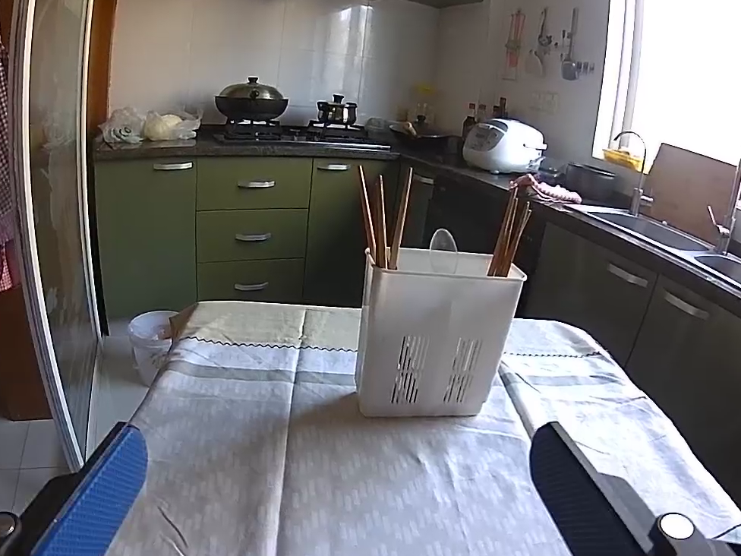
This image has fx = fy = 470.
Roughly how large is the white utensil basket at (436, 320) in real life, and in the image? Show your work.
Physical span ≈ 16.2 cm
Edges: (431, 415), (447, 251)
Span in pixels = √((447 − 431)² + (415 − 251)²) = 165 px
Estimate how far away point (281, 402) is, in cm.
46.0
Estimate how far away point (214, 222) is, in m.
1.787
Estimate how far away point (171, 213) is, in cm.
170.4
